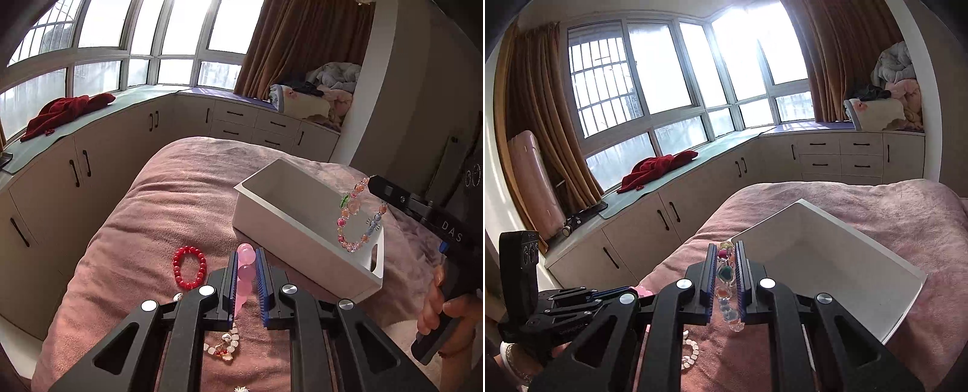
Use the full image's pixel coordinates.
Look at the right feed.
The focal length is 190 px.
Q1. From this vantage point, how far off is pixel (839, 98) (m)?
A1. 1.260 meters.

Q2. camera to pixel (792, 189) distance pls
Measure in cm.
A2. 56.1 centimeters.

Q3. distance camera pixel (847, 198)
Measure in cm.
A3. 43.4 centimeters.

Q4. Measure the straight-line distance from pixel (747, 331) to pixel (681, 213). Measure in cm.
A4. 86.4 centimeters.

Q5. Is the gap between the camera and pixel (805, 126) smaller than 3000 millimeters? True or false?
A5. True.

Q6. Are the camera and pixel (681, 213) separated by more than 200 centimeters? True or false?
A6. False.

